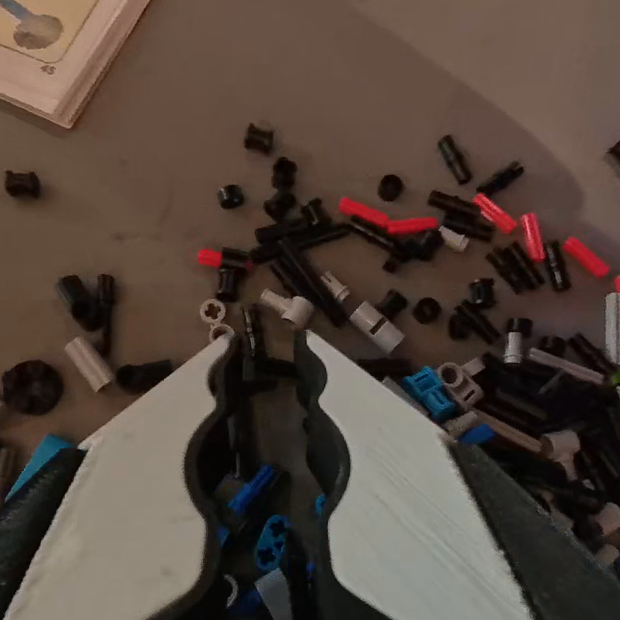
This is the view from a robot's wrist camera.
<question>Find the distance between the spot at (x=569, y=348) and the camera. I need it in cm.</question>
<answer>17.7 centimeters</answer>
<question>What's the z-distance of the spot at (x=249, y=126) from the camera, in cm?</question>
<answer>18.3 centimeters</answer>
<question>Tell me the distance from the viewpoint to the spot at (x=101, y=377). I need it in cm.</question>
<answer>14.9 centimeters</answer>
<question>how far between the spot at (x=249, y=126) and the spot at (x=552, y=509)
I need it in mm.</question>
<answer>146 millimeters</answer>
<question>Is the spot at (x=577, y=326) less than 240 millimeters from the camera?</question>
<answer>yes</answer>
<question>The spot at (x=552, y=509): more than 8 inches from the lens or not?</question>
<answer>no</answer>
